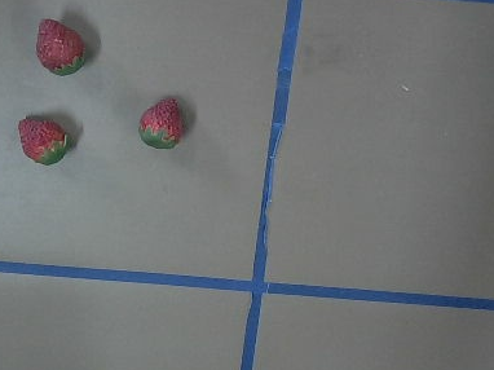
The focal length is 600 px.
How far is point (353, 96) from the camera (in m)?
0.432
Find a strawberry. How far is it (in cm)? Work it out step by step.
Position in the image: (61, 48)
Opposite edges: (58, 74), (62, 25)
Size in pixels = √((62 - 58)² + (74 - 25)²) = 49 px
Actual size ≈ 3.2 cm
Depth = focal length · actual size / size in pixels = 600 · 3.2 / 49 = 39.2 cm
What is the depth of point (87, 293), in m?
0.487
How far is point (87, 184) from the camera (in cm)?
45.7
